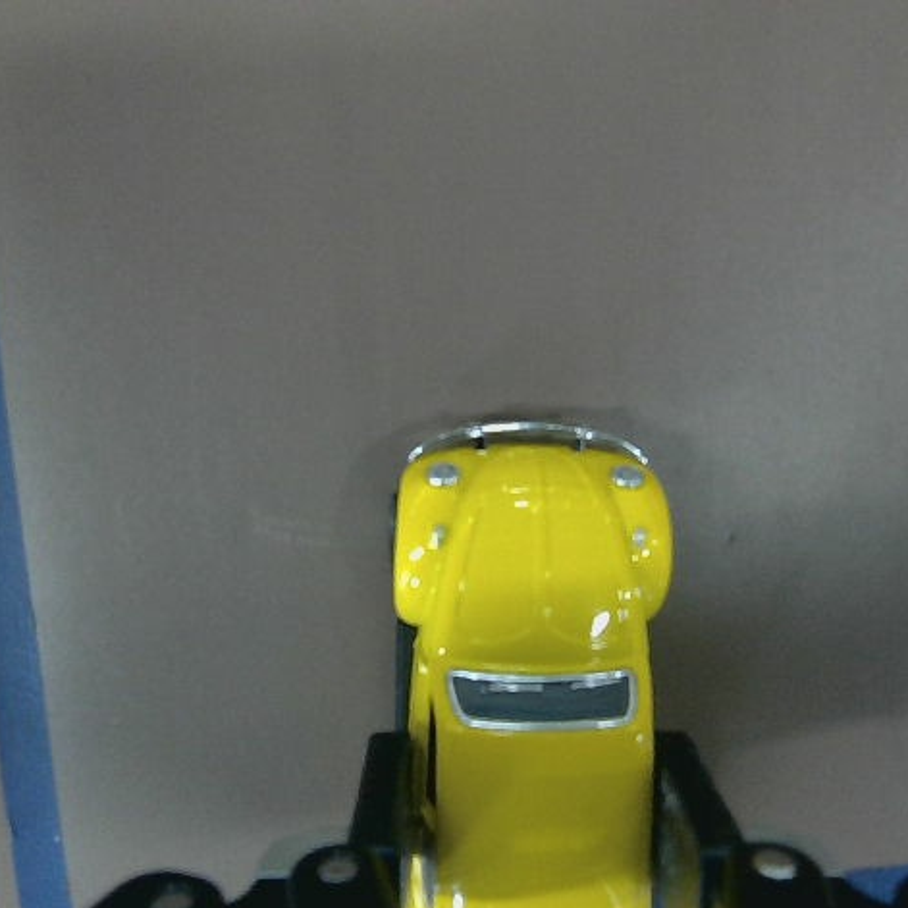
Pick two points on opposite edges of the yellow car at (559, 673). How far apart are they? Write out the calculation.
True size ≈ 3.8 cm
Edges: (411, 673), (648, 673)
Apparent size = 648 − 411 = 237 px
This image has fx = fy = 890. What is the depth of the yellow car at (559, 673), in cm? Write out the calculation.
Distance = focal length × true size / apparent size = 890 × 3.8 / 237 = 14.3 cm
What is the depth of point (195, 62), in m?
0.160
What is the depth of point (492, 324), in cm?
16.6
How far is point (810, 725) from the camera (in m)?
0.176
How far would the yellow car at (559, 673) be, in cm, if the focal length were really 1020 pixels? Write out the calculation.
Distance = focal length × true size / apparent size = 1020 × 3.8 / 237 = 16.4 cm
